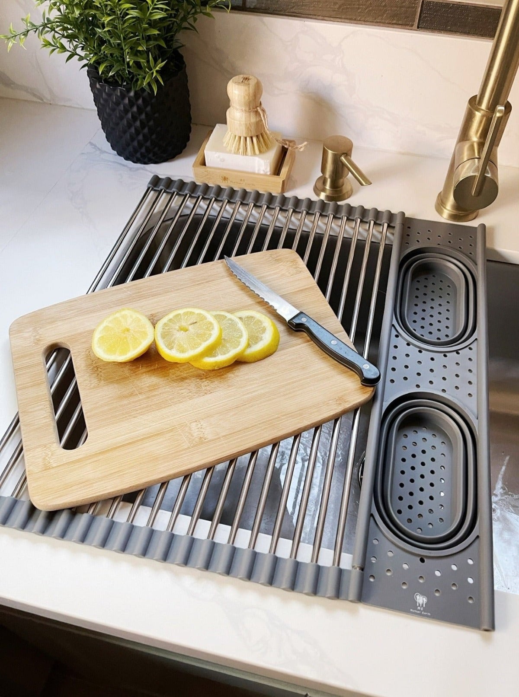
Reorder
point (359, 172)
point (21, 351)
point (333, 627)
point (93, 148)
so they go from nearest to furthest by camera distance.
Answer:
point (333, 627)
point (21, 351)
point (359, 172)
point (93, 148)

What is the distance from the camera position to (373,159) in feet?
3.42

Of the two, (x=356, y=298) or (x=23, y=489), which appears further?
(x=356, y=298)

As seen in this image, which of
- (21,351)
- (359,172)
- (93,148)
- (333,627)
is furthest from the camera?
(93,148)

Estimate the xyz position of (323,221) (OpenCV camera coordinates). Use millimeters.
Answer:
(105, -208, 920)

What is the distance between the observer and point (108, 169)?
40.7 inches

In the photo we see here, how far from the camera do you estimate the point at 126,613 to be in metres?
0.56

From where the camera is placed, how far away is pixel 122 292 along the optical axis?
0.80 metres

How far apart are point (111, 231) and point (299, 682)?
0.70 m

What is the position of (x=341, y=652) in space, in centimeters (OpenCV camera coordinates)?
(8, 29, 53)

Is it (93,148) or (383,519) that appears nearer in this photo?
(383,519)

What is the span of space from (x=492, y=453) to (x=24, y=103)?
1148mm

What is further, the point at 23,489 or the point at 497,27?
the point at 497,27

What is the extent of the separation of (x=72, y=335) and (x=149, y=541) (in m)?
0.31

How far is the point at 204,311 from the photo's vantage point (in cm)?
74

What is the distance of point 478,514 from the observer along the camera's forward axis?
2.01 ft

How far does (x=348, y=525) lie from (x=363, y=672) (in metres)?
0.24

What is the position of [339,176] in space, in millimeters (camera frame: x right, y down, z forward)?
(132, -285, 928)

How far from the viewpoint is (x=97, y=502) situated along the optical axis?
623 millimetres

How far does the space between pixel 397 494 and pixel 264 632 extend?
0.22 meters

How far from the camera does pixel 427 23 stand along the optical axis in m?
0.89

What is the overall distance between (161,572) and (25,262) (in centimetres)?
55

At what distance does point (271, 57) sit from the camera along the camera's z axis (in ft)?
3.23
